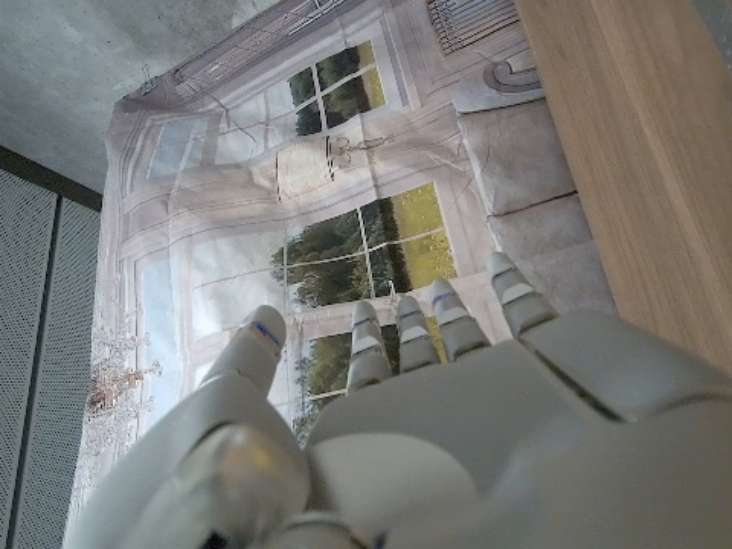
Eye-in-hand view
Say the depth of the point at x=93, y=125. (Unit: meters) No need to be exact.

1.12

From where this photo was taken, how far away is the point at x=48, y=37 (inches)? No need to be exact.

35

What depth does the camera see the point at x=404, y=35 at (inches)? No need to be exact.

25

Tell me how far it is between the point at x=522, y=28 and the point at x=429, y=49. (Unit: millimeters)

153

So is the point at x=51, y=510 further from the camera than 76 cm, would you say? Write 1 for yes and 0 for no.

1

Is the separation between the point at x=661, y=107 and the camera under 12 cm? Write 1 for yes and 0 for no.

0

